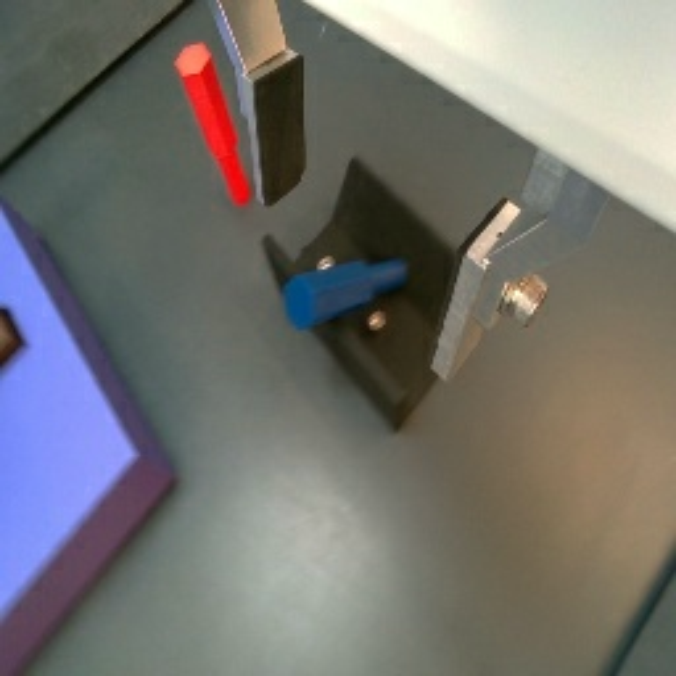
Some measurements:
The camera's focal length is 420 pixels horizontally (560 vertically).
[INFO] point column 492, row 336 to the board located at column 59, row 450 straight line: 277 millimeters
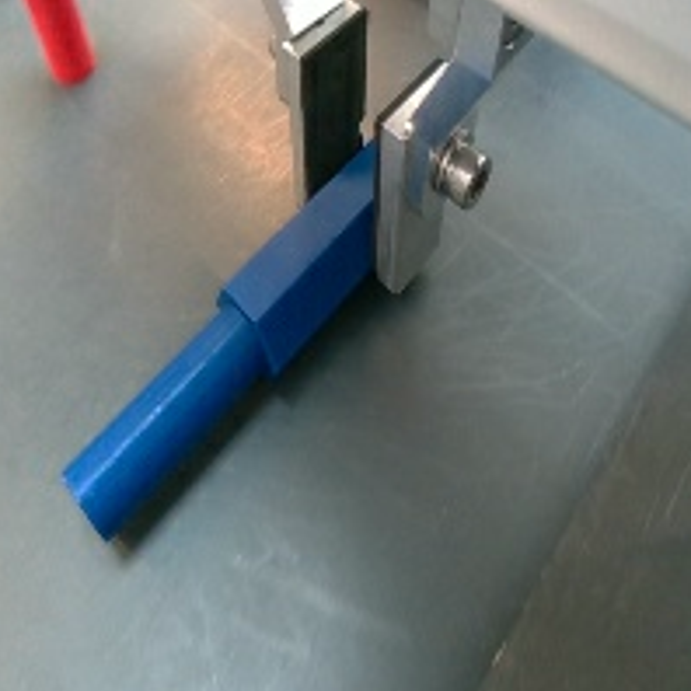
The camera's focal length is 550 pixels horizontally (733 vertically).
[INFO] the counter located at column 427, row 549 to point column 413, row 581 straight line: 6 millimeters
